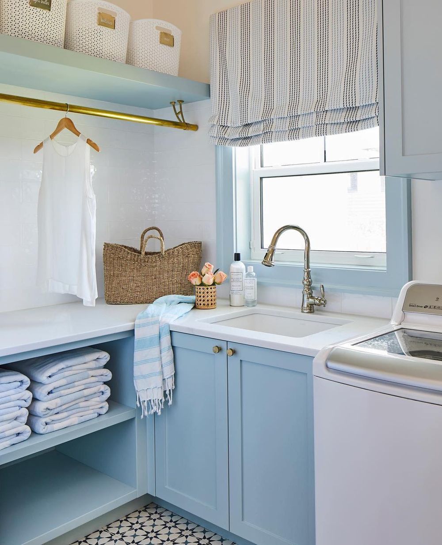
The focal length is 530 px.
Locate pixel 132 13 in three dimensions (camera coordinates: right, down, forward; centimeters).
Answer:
(-49, -143, 294)

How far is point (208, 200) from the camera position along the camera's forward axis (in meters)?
2.79

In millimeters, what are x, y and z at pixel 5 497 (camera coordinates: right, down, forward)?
(-926, 971, 2303)

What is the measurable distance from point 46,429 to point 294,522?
0.97m

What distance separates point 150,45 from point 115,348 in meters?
1.40

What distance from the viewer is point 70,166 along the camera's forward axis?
7.37ft

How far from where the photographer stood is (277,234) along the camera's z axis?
2.30m

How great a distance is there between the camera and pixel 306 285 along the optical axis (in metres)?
2.33

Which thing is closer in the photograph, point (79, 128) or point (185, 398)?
point (185, 398)

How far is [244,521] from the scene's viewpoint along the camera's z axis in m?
2.02

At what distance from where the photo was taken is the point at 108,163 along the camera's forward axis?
2.84 m

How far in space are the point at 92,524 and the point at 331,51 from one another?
220 cm

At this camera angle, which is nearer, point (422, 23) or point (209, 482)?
point (422, 23)

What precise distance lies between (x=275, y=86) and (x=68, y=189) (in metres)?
1.03

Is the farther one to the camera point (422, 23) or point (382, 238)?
point (382, 238)

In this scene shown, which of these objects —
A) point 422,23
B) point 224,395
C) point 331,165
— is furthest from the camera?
point 331,165

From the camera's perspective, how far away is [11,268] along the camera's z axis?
96.9 inches

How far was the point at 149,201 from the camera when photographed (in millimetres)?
3045

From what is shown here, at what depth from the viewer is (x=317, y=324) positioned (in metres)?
2.30

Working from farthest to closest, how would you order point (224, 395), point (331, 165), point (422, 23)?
point (331, 165) > point (224, 395) > point (422, 23)

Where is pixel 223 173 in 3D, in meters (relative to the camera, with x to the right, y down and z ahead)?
(0.01, -0.50, 2.68)

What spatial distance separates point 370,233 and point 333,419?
3.49 feet

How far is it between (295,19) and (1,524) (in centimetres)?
240
